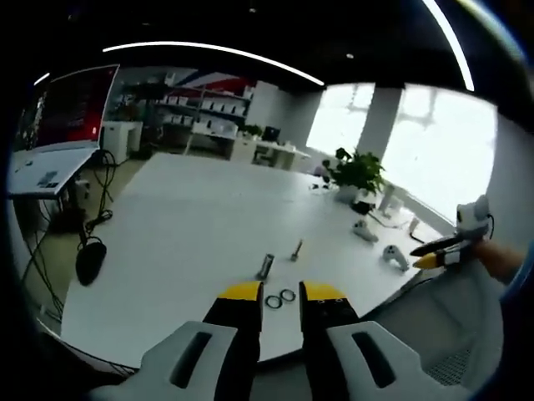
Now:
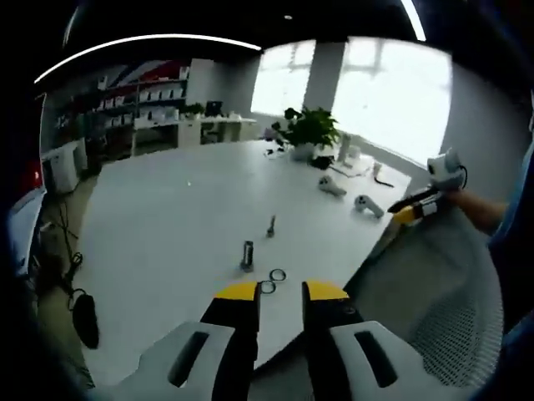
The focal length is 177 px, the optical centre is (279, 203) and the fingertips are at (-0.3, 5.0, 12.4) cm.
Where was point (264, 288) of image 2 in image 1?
[271, 302]
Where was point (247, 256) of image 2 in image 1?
[265, 268]
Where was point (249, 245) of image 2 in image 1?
[269, 258]
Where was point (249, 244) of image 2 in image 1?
[269, 257]
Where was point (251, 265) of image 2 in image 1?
[266, 277]
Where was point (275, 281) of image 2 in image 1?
[283, 299]
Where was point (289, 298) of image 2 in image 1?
[292, 316]
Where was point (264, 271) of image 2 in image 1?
[276, 288]
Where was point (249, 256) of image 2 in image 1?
[266, 268]
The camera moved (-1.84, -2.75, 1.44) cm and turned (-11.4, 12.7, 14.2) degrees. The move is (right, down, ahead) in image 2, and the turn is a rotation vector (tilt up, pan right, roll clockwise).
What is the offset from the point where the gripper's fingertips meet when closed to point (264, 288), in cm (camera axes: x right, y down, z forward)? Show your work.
In image 1: (271, 302)
Lens distortion: too large to triangulate
Depth ≈ 31.2 cm
Right of the camera ≈ -2.9 cm
Down from the camera ≈ 16.3 cm
Offset = (right, down, depth) − fingertips = (-2.9, 16.3, 31.2) − (-0.3, 5.0, 12.4) = (-2.6, 11.3, 18.8) cm
Is that point where the fingertips would close? no
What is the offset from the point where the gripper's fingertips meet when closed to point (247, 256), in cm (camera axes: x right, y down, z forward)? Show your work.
In image 1: (265, 268)
Lens distortion: too large to triangulate
Depth ≈ 32.9 cm
Right of the camera ≈ -6.2 cm
Down from the camera ≈ 10.1 cm
Offset = (right, down, depth) − fingertips = (-6.2, 10.1, 32.9) − (-0.3, 5.0, 12.4) = (-5.9, 5.1, 20.5) cm
Is that point where the fingertips would close? no
